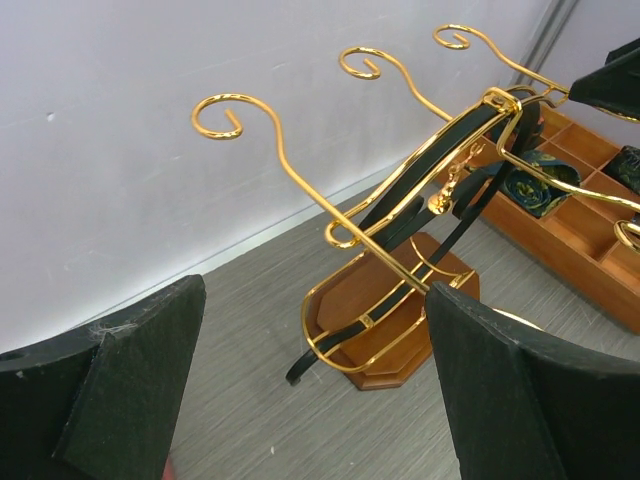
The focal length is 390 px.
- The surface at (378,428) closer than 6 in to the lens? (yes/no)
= no
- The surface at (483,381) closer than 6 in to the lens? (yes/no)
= yes
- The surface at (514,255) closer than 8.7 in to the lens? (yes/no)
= no
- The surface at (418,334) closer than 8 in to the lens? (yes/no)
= no
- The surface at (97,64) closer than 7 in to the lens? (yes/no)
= no
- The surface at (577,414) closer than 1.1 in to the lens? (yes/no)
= no
